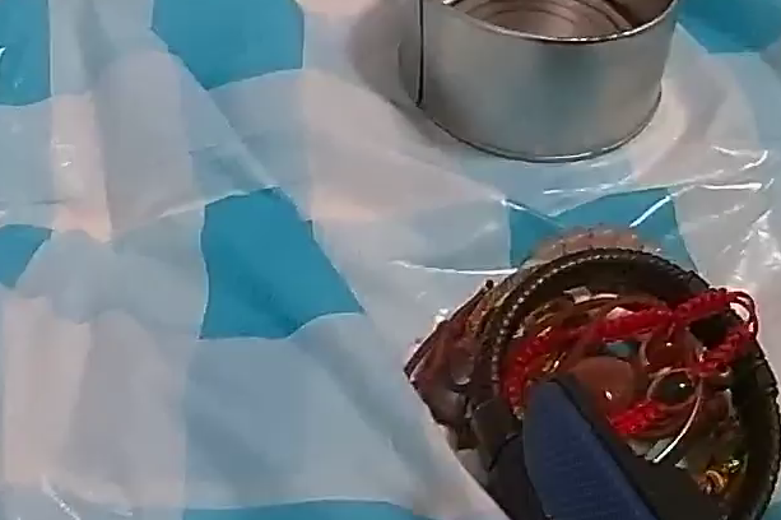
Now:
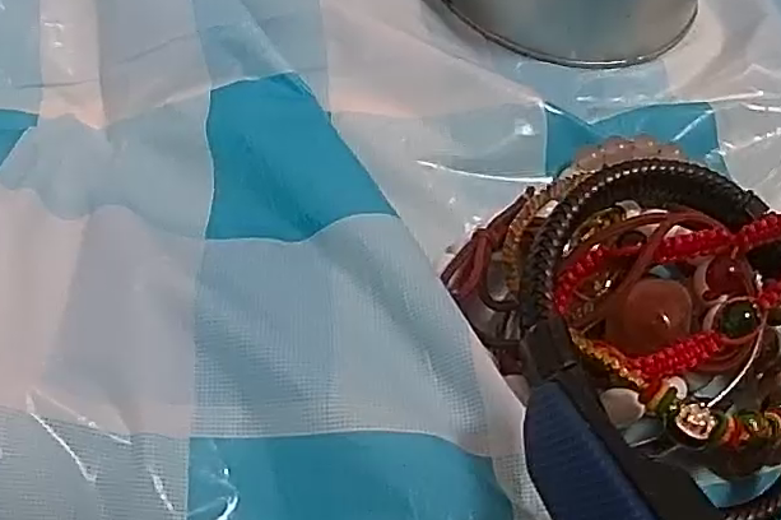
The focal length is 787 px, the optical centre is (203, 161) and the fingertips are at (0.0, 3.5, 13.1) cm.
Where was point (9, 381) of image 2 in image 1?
[27, 464]
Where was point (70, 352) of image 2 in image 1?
[80, 438]
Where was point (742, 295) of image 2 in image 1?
[681, 366]
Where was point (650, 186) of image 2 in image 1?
[598, 273]
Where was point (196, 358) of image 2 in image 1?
[188, 442]
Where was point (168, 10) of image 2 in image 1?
[164, 132]
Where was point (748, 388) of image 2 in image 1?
[694, 447]
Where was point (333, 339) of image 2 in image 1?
[306, 423]
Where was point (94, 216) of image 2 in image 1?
[99, 319]
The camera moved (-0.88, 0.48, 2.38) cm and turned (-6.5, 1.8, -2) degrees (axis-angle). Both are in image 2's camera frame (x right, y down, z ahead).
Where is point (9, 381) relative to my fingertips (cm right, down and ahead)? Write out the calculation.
In image 1: (27, 464)
Lens distortion: too large to triangulate
Depth by eye ≈ 13.5 cm
Right of the camera ≈ -3.5 cm
Down from the camera ≈ 4.0 cm
From the fingertips = (right, down, depth) - fingertips = (-3.5, 4.0, 13.5) - (0.0, 3.5, 13.1) = (-3.5, 0.5, 0.4) cm
Between the fingers? maybe
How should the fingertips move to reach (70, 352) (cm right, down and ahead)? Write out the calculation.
In image 1: (80, 438)
Lens distortion: too large to triangulate
Depth by eye ≈ 14.2 cm
Right of the camera ≈ -2.5 cm
Down from the camera ≈ 3.6 cm
From the fingertips = (right, down, depth) - fingertips = (-2.5, 3.6, 14.2) - (0.0, 3.5, 13.1) = (-2.5, 0.1, 1.1) cm
Between the fingers? maybe
